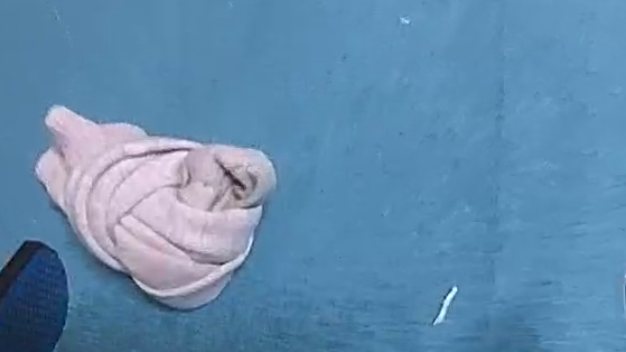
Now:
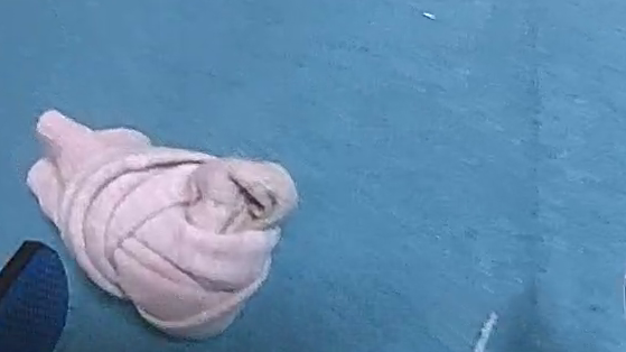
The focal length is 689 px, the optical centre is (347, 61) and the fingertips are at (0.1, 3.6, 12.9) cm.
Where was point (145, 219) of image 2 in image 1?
[141, 198]
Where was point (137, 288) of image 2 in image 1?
[134, 261]
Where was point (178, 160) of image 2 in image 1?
[171, 148]
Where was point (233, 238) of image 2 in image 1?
[219, 215]
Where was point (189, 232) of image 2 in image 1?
[180, 210]
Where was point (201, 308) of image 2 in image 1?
[191, 279]
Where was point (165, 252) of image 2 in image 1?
[159, 228]
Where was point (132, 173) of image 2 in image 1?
[131, 158]
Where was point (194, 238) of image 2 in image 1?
[184, 215]
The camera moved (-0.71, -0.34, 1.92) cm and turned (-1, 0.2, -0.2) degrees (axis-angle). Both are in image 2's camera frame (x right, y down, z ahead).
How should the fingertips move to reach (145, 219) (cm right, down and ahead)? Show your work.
Same point in image 1: (141, 198)
Lens distortion: large, but it has little effect on this depth
Corrected for the turn = (141, 198) rotated by (1, -0.2, 0.2) degrees = (139, 185)
Disparity in y = 185 − 219 = -34 px
Pixels from centre = 185 − 61 = 124 px
Depth = (focal length × move down − pixels from centre × move ahead) / disparity = (689 × (-0.34) − 124 × 1.92) / (-34) = (-234.26 − 238.08) / (-34) = -472.34 / (-34) = 13.9 cm
Right of the camera ≈ -4.3 cm
Down from the camera ≈ 3.4 cm
Offset = (right, down, depth) − fingertips = (-4.3, 3.4, 13.9) − (0.1, 3.6, 12.9) = (-4.4, -0.2, 1.0) cm
Between the fingers? maybe
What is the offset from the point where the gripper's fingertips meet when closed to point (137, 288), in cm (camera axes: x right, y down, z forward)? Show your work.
Same point in image 1: (134, 261)
Lens distortion: large, but it has little effect on this depth
Corrected for the turn = (134, 261) rotated by (1, -0.2, 0.2) degrees = (132, 247)
Disparity in y = 247 − 288 = -41 px
Pixels from centre = 247 − 61 = 186 px
Depth = (focal length × move down − pixels from centre × move ahead) / disparity = (689 × (-0.34) − 186 × 1.92) / (-41) = (-234.26 − 357.12) / (-41) = -591.38 / (-41) = 14.4 cm
Right of the camera ≈ -4.7 cm
Down from the camera ≈ 5.1 cm
Offset = (right, down, depth) − fingertips = (-4.7, 5.1, 14.4) − (0.1, 3.6, 12.9) = (-4.8, 1.5, 1.5) cm
Between the fingers? no
